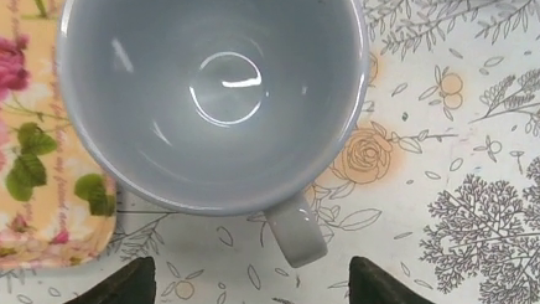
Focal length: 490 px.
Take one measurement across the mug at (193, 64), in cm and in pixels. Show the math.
Real size: about 8.5 cm
Opposite edges: (59, 32), (361, 106)
Size in the image = sqrt((361 - 59)^2 + (106 - 32)^2) = 311 px
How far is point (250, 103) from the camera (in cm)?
21.1
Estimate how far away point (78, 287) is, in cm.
24.0
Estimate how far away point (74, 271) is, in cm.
23.9
